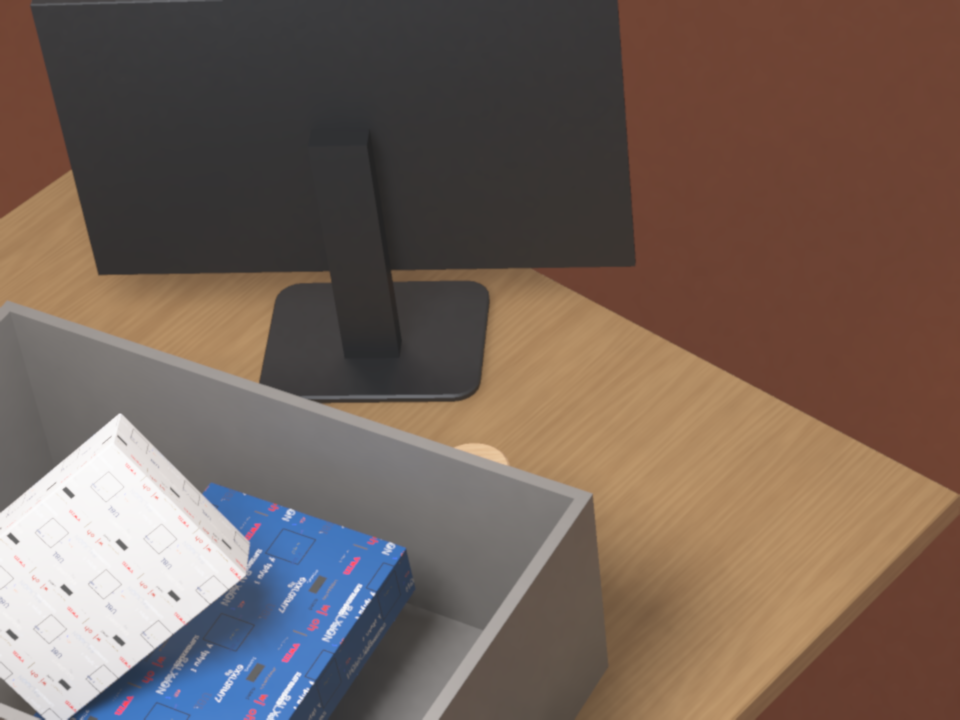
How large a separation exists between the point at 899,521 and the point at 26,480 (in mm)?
817

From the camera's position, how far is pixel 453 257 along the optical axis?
2588 millimetres

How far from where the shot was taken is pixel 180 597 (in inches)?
85.05

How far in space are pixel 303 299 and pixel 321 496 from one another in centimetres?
39.3

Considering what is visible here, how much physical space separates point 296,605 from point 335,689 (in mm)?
79

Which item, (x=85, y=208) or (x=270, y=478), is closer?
(x=270, y=478)

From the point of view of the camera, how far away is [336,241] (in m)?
2.55

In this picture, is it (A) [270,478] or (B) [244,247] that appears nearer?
(A) [270,478]

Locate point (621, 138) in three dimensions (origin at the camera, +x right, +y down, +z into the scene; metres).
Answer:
(0.130, -0.204, 2.470)

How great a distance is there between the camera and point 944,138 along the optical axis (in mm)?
3988

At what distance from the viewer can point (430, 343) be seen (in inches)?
104.78

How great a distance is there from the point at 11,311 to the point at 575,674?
61.3 cm

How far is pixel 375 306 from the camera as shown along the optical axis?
260.5cm

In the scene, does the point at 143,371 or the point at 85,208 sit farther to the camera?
the point at 85,208

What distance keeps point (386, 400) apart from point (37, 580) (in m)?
0.55

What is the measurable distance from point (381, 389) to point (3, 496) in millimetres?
380

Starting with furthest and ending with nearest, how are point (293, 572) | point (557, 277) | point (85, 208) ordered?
1. point (557, 277)
2. point (85, 208)
3. point (293, 572)

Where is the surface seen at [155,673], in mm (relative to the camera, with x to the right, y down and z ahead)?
(-270, 261, 2229)

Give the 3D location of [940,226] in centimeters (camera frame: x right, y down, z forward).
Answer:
(66.0, -19.1, 384.6)

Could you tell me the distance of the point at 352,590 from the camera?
7.429 ft

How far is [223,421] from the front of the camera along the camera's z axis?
2.38 m

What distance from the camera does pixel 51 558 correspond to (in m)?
2.15

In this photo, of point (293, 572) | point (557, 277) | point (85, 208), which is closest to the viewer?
point (293, 572)
